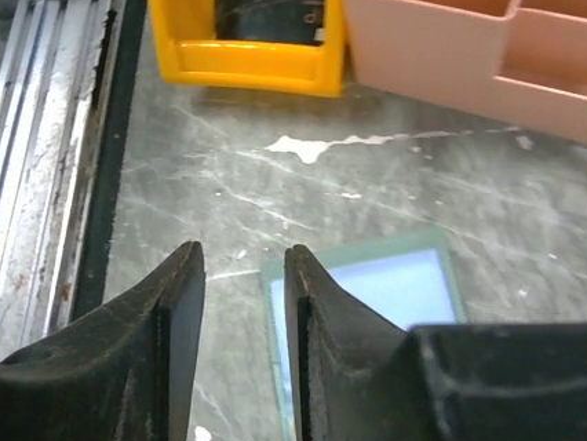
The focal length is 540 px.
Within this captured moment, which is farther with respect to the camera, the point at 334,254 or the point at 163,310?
the point at 334,254

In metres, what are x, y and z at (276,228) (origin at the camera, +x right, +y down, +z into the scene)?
(-0.011, 0.004, 0.328)

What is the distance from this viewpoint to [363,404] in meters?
0.049

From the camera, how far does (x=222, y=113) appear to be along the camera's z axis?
36.1 centimetres

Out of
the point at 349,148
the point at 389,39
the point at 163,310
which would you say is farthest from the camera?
the point at 349,148

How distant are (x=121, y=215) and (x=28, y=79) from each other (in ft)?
0.503

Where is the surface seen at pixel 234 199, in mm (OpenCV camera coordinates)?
(-37, -14, 339)

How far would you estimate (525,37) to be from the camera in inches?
11.22

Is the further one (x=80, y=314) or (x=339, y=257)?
(x=80, y=314)

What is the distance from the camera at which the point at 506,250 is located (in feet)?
0.976

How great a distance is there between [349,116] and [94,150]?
18.4cm

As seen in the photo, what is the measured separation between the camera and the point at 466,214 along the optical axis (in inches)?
12.11

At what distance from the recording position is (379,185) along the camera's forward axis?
0.323 metres

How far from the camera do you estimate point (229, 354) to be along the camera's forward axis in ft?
1.013

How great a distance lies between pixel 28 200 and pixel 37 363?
33.8 cm

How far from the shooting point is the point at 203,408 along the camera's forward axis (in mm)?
302

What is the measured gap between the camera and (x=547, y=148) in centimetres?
31.1

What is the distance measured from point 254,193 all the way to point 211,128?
58mm

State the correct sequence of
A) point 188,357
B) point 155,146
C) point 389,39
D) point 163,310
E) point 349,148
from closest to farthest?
1. point 163,310
2. point 188,357
3. point 389,39
4. point 349,148
5. point 155,146

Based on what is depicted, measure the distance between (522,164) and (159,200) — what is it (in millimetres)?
221

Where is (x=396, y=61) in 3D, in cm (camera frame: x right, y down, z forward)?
(5.8, -9.0, 30.6)

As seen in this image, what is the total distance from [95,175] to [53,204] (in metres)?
0.035

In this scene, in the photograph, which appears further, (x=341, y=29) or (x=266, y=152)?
(x=266, y=152)
